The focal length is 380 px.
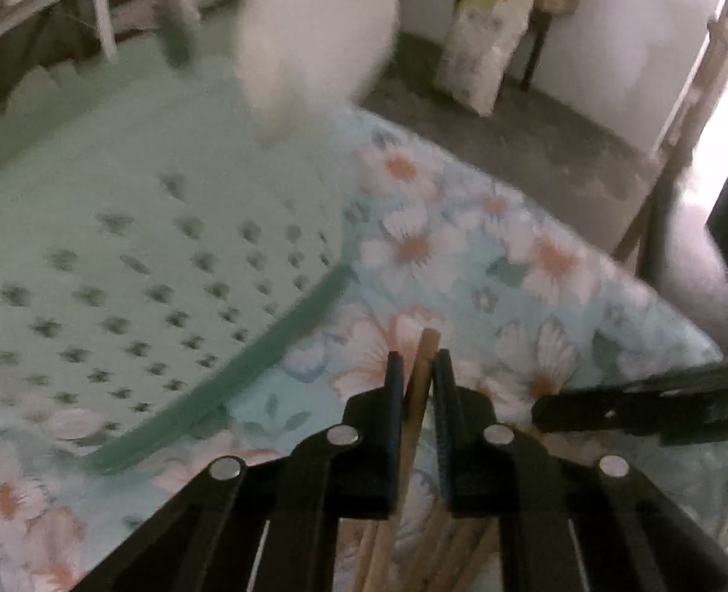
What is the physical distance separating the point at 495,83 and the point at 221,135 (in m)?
1.381

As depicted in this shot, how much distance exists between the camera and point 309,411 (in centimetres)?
16.2

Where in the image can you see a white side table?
(16, 17)

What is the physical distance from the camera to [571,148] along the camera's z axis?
3.881ft

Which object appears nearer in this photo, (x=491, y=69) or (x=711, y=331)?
(x=711, y=331)

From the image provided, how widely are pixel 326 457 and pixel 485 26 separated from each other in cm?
144.0

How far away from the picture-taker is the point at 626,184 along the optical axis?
1087 millimetres

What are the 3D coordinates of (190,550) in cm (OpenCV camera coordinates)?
(-3.2, 4.4, 4.9)

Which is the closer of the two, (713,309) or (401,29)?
(713,309)

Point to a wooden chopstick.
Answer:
[421, 351]

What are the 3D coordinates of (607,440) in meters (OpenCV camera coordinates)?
(0.118, 0.075, 0.147)

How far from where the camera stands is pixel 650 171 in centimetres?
115.7

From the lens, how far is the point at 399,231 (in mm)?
221

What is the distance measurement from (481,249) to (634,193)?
1289 mm

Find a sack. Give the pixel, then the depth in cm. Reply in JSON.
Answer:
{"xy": [485, 53], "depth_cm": 106.5}

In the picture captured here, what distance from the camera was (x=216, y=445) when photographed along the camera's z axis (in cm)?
15.0

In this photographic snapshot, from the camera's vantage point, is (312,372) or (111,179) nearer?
(111,179)

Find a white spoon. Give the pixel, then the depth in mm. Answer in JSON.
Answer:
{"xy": [314, 35], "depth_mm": 98}

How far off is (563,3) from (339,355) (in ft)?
5.284

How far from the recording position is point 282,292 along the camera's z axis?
0.522 ft

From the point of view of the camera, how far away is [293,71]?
0.329 ft
